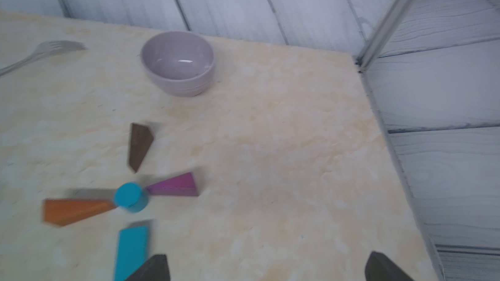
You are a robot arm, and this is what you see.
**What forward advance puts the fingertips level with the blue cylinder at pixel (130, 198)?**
12.6 cm along the approach axis.

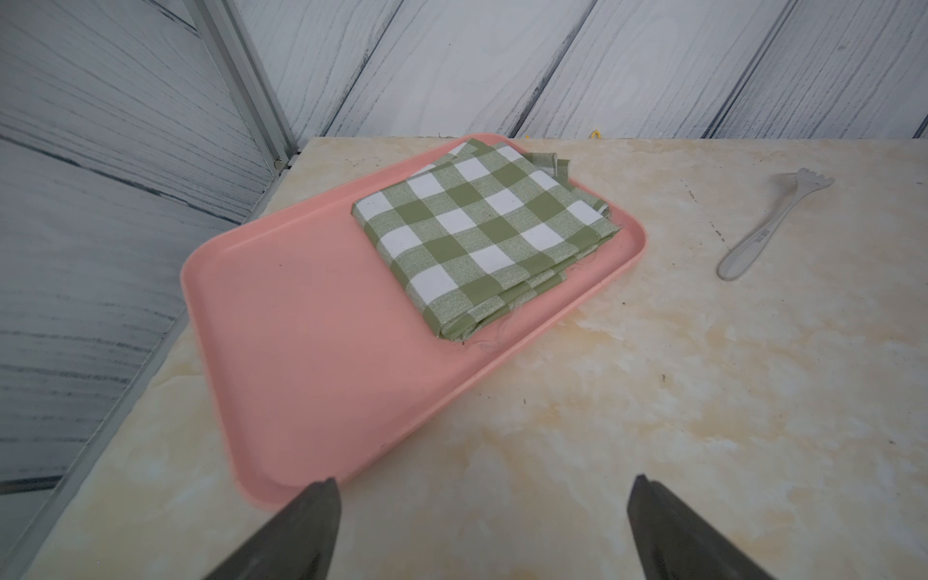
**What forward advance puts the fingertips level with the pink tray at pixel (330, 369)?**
10.0 cm along the approach axis.

